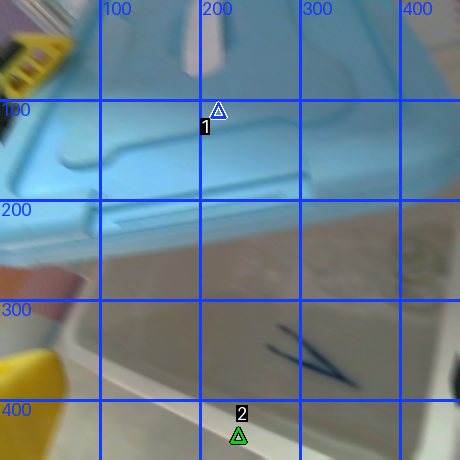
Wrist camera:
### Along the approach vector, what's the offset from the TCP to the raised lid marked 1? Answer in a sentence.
The approach-axis offset between the TCP and the raised lid marked 1 is 14.0 cm.

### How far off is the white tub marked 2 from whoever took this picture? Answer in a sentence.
The estimated depth of the white tub marked 2 from the camera is 22.6 cm.

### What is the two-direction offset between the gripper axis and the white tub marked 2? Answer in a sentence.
Aligning the claw with the white tub marked 2 in the gripper's own frame takes 1.0 cm to the left and 13.8 cm down.

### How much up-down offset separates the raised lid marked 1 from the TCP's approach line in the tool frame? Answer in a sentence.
In the end effector frame, the vertical misalignment between the approach axis and the raised lid marked 1 is 3.4 cm up.

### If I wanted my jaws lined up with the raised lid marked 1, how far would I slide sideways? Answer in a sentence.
Laterally, the raised lid marked 1 lies away from the gripper tips by 2.0 cm to the left.

